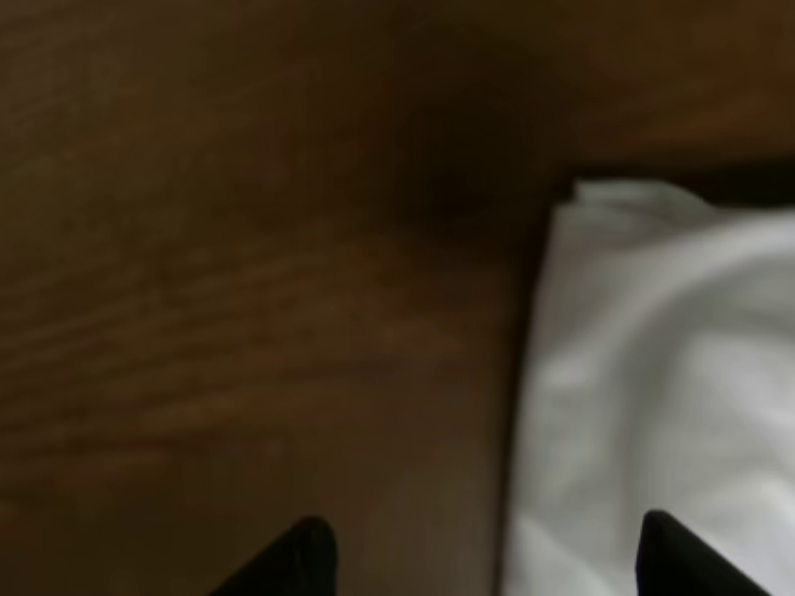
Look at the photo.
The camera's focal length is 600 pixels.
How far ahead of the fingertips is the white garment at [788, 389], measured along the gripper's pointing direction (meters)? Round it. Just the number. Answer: 0.12
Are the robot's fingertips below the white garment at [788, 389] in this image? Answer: yes
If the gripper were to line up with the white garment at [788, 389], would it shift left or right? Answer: right
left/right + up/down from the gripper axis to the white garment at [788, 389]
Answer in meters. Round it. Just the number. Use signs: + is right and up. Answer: 0.12, -0.04
